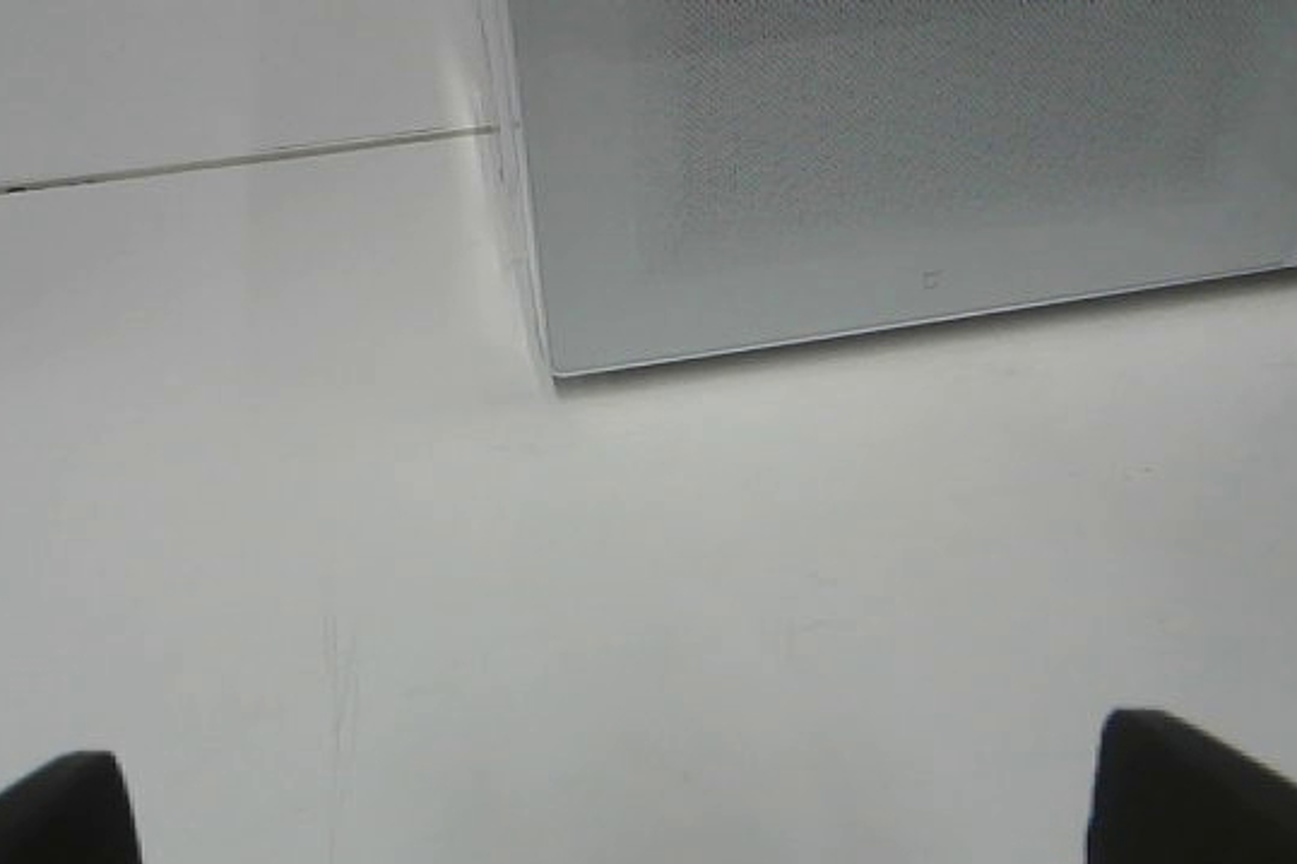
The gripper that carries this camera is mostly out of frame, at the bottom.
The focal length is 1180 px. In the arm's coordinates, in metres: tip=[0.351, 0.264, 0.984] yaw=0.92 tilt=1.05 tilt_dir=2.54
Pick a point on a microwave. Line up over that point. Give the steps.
Microwave: at (939, 169)
Where the gripper would land: below the image
Offset right in the image: about 0.118 m
Offset up in the image: about 0.363 m
Image right, in the arm's axes = (cos(yaw), sin(yaw)) = (cos(0.92), sin(0.92)) = (0.606, 0.796)
Image up, in the arm's axes = (-sin(yaw), cos(yaw)) = (-0.796, 0.606)
Move = offset right * image right + offset up * image up = 0.118 * (0.606, 0.796) + 0.363 * (-0.796, 0.606) = (-0.217, 0.314) m
New position = tip + move = (0.351, 0.264) + (-0.217, 0.314) = (0.134, 0.578) m
Distance to move = sqrt((-0.217)^2 + 0.314^2) = 0.382 m
Already lined up (within 0.02 m)? 0.382 >= 0.02, so no
